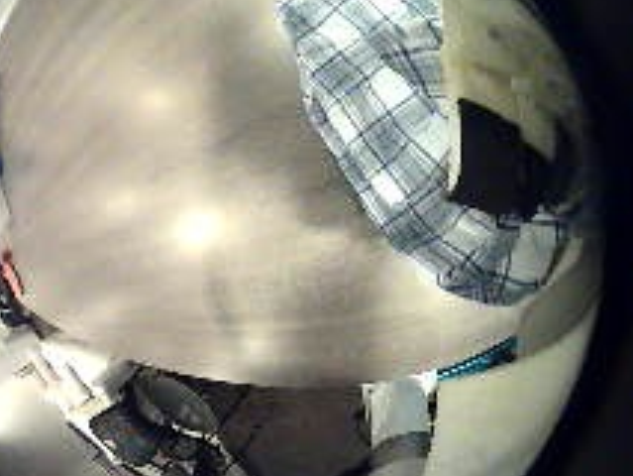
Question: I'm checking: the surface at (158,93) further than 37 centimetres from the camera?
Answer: No.

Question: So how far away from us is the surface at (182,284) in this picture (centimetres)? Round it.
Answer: Somewhere near 24 centimetres.

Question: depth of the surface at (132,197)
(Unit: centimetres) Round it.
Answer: Depth: 21 centimetres.

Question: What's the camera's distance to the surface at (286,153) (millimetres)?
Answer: Looks like 195 millimetres.

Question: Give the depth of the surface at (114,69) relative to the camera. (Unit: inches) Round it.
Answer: Somewhere near 6 inches.

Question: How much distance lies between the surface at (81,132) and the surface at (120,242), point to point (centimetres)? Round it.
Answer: 19 centimetres

